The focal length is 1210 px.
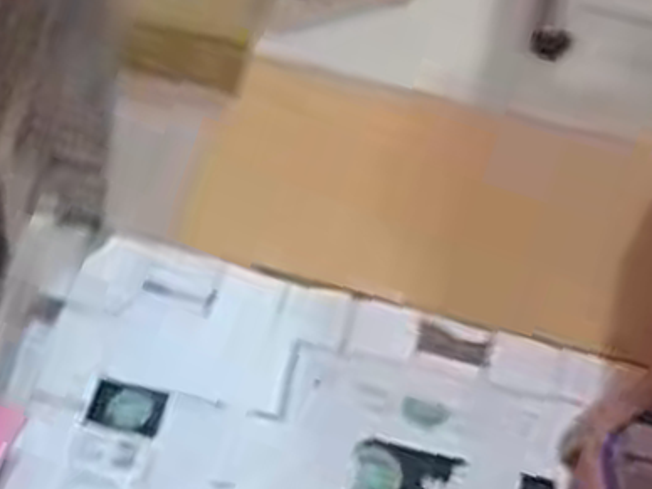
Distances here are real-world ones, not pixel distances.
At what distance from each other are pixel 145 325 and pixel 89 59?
1.219 feet

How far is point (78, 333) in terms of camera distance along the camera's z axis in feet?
5.175

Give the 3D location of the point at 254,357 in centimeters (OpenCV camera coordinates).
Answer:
(-9.7, 15.3, 163.4)

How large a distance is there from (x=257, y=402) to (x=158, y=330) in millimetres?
166

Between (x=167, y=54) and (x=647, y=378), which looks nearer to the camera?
(x=647, y=378)

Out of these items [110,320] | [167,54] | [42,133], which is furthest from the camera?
[167,54]

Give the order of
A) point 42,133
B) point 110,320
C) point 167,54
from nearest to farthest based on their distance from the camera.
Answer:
point 42,133 → point 110,320 → point 167,54

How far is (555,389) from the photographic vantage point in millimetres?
1672

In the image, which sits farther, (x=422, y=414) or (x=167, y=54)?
(x=167, y=54)

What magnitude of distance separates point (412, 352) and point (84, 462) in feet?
1.580

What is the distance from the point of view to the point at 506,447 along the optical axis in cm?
158.8

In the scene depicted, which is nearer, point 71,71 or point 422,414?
point 71,71

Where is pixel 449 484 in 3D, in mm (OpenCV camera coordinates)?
(154, 301, 1527)

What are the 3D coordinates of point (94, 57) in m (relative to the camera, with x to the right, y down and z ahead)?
(-0.282, -0.228, 1.463)

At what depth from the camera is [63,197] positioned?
1.714m

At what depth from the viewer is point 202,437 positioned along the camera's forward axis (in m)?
1.548

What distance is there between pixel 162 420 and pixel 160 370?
71mm

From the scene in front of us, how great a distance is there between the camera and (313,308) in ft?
5.592

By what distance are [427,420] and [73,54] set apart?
26.01 inches

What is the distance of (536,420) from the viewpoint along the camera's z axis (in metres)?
1.623

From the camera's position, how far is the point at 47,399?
1.528m

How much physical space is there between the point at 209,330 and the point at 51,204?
29.8cm

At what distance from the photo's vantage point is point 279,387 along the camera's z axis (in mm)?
1614
